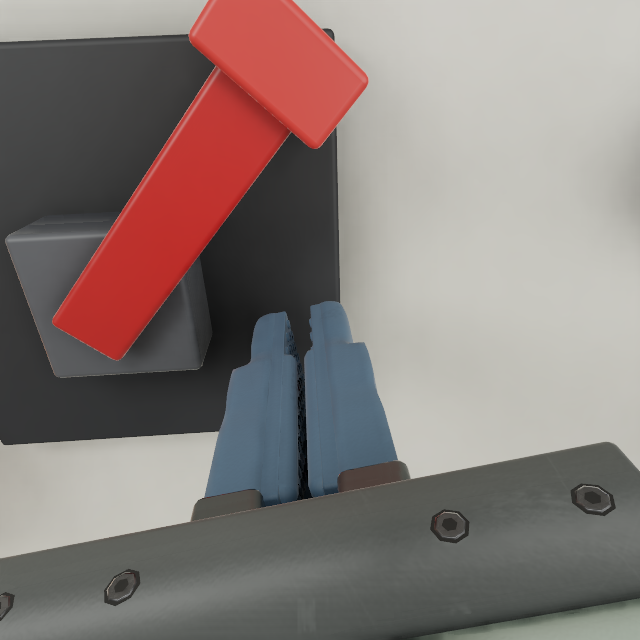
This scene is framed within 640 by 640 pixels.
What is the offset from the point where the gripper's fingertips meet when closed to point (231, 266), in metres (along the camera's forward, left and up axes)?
(0.006, 0.027, 0.027)

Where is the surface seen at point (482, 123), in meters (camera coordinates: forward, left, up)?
(0.161, -0.057, 0.069)

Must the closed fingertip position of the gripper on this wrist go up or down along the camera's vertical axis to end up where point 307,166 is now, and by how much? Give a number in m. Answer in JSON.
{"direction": "up", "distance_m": 0.057}

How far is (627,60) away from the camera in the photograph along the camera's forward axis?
154 mm

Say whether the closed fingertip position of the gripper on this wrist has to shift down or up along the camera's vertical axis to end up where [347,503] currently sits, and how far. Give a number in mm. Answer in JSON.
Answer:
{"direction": "down", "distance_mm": 18}

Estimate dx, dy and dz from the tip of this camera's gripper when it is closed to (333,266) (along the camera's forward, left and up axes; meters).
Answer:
(0.008, -0.009, 0.027)

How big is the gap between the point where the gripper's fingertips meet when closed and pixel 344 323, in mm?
25

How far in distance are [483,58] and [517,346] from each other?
11.7 centimetres

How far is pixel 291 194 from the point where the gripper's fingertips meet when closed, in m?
0.050

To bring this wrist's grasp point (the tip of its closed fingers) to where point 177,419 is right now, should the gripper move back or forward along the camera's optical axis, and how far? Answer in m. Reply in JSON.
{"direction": "forward", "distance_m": 0.035}

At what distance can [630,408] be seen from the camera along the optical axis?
22.4 centimetres

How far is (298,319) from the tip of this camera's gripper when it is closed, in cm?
1.9

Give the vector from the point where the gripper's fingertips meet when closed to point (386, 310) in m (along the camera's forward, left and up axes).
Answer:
(0.039, -0.032, 0.012)

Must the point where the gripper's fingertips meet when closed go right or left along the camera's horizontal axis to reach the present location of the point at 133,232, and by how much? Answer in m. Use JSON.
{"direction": "left", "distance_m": 0.045}

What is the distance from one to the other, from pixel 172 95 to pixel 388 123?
72mm

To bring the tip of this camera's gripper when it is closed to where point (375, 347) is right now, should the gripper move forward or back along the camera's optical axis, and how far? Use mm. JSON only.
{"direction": "forward", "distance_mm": 48}

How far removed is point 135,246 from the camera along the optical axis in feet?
0.396

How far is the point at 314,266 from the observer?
161 mm

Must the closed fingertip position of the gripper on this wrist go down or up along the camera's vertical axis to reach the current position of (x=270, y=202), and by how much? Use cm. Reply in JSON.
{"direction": "up", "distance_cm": 4.7}

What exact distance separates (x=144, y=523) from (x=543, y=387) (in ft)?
0.710
